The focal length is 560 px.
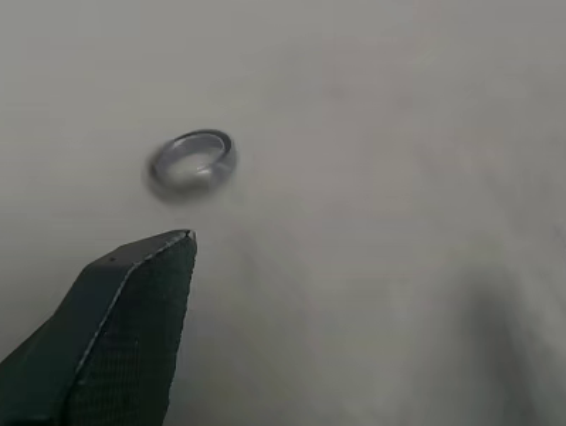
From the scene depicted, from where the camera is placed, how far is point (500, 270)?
11.7 cm

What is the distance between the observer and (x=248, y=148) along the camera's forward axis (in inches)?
5.51

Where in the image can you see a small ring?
(192, 159)

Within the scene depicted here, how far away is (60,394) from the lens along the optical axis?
0.06 metres

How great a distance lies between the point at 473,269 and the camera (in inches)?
4.64

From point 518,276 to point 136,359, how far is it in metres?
0.08

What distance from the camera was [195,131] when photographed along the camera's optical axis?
0.14 meters

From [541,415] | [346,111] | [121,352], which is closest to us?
[121,352]

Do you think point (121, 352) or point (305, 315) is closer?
point (121, 352)

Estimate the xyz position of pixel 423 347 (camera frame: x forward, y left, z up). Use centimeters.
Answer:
(10.7, -2.7, -2.6)

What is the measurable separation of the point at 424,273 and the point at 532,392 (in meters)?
0.03

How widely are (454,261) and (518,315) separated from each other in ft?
0.06

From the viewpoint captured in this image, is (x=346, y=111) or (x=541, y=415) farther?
(x=346, y=111)

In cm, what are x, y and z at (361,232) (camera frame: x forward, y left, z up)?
(12.4, -1.7, -0.4)

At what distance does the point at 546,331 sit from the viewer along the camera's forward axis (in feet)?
0.36

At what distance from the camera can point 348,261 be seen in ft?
0.39

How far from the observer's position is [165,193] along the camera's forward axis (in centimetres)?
13.2

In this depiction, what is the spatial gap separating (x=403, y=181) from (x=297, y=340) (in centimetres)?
4.8
